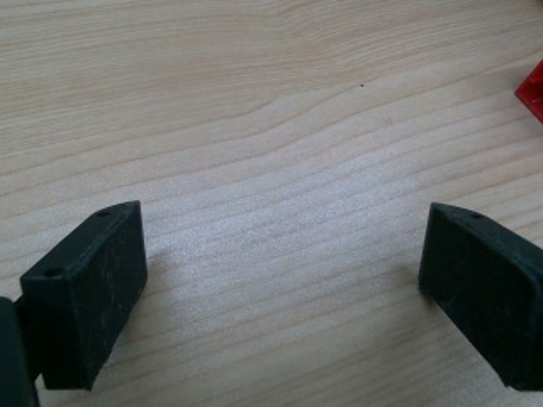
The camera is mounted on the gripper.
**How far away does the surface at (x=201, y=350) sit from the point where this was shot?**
93 mm

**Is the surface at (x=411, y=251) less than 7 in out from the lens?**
yes

